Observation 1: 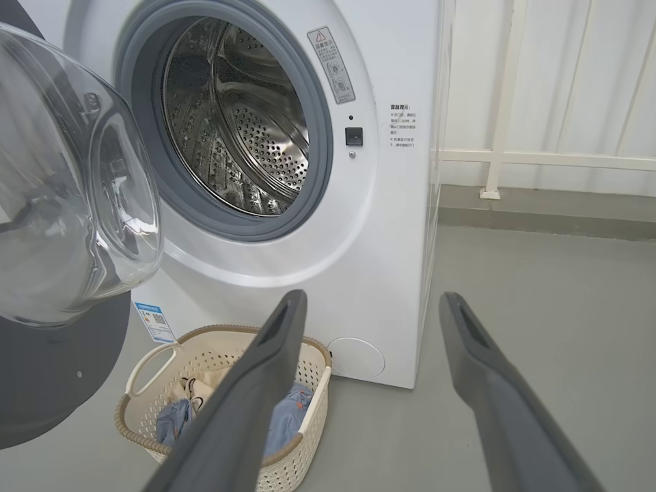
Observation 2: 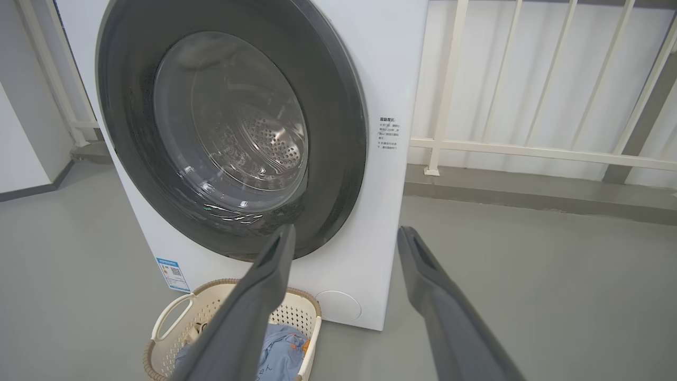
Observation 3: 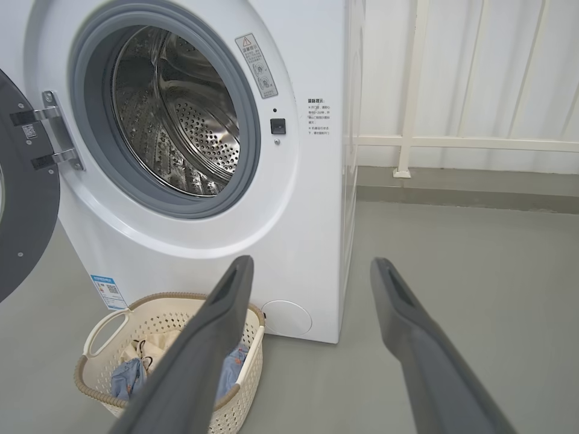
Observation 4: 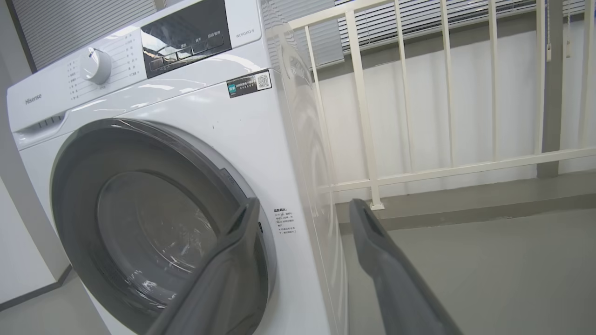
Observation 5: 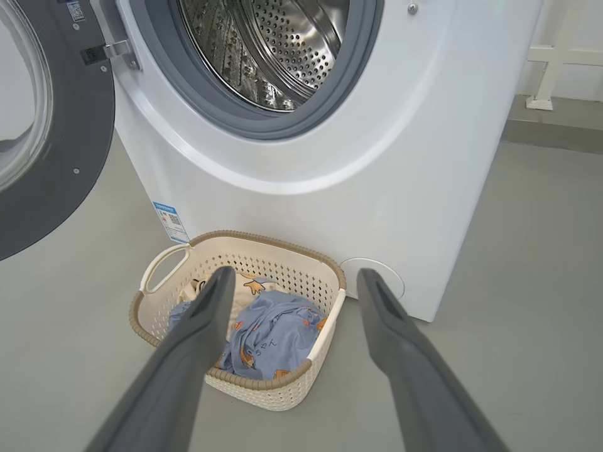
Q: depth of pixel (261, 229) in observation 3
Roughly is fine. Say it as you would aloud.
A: fifty-two centimetres
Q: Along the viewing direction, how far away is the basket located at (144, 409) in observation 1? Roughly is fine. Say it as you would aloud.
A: fifty-three centimetres
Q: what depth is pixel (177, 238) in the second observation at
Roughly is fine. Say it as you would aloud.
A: fifty-nine centimetres
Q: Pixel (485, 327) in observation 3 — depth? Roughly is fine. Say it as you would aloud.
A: sixty-two centimetres
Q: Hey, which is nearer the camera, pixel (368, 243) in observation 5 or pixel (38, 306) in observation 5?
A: pixel (368, 243) in observation 5
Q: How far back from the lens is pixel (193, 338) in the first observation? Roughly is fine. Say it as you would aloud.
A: sixty-one centimetres
